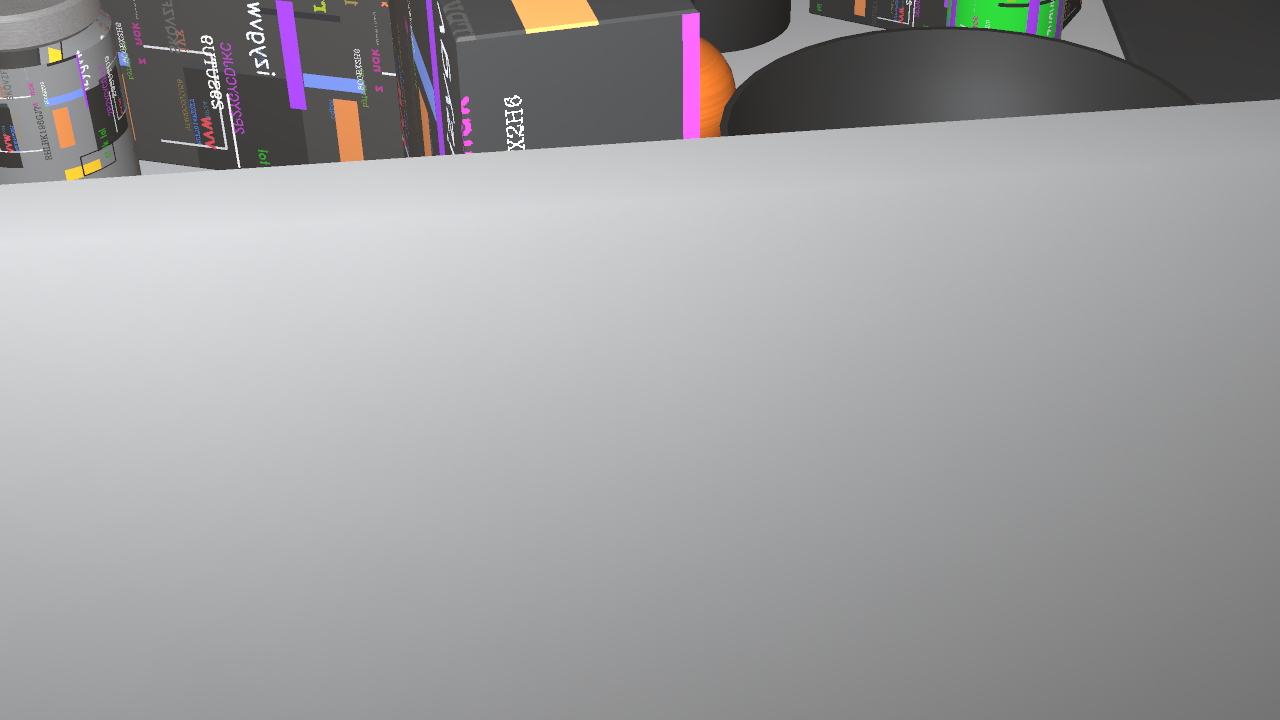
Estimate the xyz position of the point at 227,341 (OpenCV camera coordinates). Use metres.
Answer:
(-0.070, -0.003, 0.311)

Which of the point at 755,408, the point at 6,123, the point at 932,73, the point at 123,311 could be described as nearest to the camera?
the point at 123,311

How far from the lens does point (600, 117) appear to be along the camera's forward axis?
1.519ft

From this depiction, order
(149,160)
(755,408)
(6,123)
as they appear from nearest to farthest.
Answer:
(755,408) < (6,123) < (149,160)

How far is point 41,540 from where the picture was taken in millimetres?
330

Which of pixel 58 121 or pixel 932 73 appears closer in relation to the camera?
pixel 58 121

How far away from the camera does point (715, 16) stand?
0.912 meters

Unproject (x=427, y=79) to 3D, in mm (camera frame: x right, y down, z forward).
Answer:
(-61, -80, 521)

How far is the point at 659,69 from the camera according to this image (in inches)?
18.10

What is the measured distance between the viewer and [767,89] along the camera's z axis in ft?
2.456

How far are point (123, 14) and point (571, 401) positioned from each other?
54.2 centimetres

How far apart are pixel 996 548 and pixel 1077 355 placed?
1.81 inches

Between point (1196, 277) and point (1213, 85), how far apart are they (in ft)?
1.887

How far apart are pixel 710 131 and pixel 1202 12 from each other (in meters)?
0.293

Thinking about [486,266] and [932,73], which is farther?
[932,73]

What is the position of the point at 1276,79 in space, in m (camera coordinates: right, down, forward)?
(0.301, -0.133, 0.866)

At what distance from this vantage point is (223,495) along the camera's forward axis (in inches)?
12.94

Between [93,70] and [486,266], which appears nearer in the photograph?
[486,266]

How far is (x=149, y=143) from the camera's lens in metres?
0.833

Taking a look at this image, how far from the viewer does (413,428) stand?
32.5cm

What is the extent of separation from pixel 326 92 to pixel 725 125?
0.190 m

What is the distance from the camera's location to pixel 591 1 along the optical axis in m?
0.459

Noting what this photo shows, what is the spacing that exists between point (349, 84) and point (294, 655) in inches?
18.51
